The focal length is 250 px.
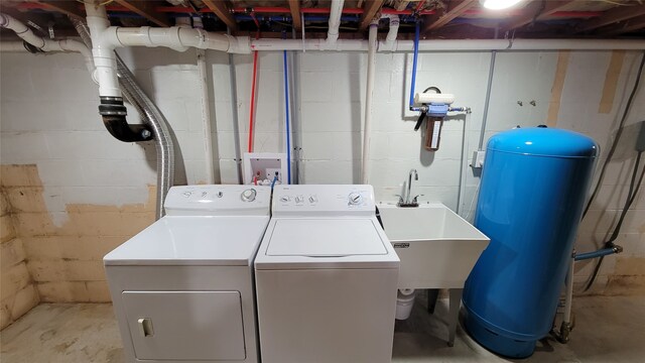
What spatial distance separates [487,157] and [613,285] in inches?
75.3

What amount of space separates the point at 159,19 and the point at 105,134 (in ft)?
3.06

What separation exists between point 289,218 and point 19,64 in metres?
2.13

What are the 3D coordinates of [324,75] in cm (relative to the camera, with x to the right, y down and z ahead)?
(1, -76, 180)

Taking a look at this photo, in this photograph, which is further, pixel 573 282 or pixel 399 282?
pixel 573 282

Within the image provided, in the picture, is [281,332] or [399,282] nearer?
[281,332]

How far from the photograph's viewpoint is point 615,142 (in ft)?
6.32

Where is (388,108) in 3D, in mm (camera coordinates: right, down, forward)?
(483, -535, 1859)

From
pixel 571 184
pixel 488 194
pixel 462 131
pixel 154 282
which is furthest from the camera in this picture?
pixel 462 131

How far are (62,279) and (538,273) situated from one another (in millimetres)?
3499

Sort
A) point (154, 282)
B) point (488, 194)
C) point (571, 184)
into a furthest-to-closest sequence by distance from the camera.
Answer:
point (488, 194)
point (571, 184)
point (154, 282)

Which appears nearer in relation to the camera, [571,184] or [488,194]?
[571,184]

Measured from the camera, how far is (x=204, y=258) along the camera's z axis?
111 centimetres

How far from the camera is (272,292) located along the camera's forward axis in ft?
3.69

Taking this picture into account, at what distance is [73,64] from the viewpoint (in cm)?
174

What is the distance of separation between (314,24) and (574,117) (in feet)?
6.62

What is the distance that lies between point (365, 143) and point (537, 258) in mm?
1241

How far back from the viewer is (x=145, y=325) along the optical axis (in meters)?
1.18

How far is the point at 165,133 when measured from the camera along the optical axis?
177 centimetres

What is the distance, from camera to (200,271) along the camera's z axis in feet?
3.66

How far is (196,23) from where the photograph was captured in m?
1.60

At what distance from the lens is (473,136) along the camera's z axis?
1920mm

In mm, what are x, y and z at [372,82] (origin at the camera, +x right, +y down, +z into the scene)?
(336, -668, 1709)
